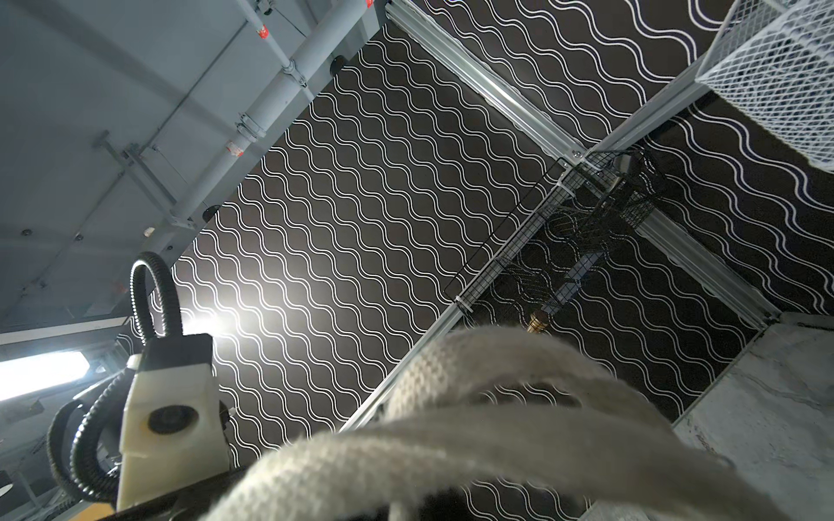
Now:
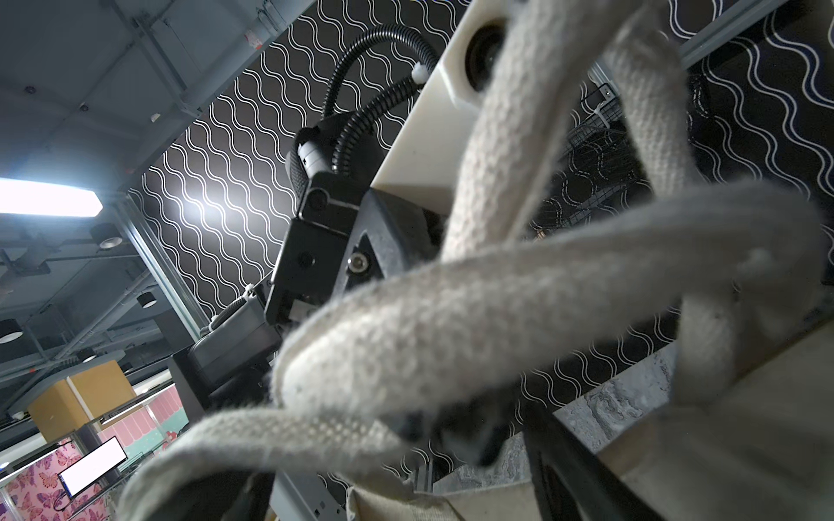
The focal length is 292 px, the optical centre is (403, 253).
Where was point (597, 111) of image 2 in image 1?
[559, 183]
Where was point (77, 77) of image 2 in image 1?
[71, 212]
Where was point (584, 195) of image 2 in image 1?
[569, 262]
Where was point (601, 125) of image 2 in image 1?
[567, 194]
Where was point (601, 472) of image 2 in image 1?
on the gripper
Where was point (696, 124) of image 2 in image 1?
[655, 182]
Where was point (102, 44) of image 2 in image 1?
[95, 179]
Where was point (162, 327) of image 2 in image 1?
hidden
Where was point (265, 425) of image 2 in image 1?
moved
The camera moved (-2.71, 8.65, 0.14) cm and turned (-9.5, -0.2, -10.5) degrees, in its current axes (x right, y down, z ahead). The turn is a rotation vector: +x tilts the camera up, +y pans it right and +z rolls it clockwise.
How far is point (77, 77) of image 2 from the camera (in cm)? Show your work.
In image 1: (71, 212)
Lens distortion: small, but non-square pixels can throw off triangulation
Estimated depth ≈ 206.6 cm
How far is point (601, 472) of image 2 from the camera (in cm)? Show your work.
In image 1: it moves with the camera, so can't triangulate
Estimated depth ≈ 6.6 cm
